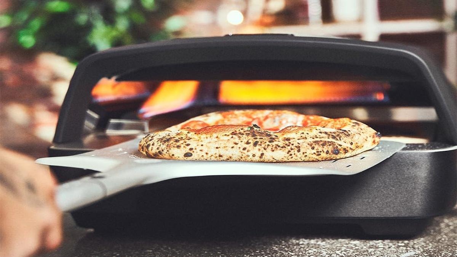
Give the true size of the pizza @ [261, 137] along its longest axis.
about 0.296 m
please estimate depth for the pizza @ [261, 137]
about 0.954 m
